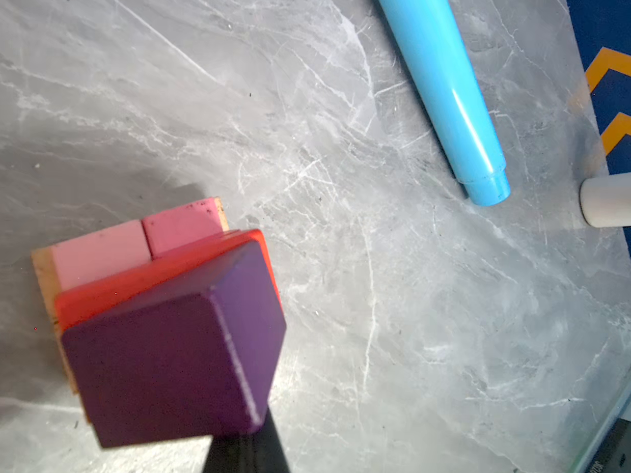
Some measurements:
> Range to the spot at pixel (x=281, y=52)? (Unit: centimeters) No need to be exact.
~19 cm.
> What margin of depth does the spot at pixel (x=528, y=22) have over the spot at pixel (x=477, y=106)? (Unit: centimeters) No need to be exact.
~14 cm.
> Relative to the camera, is the spot at pixel (x=539, y=214) farther off than the spot at pixel (x=387, y=8)?
Yes.
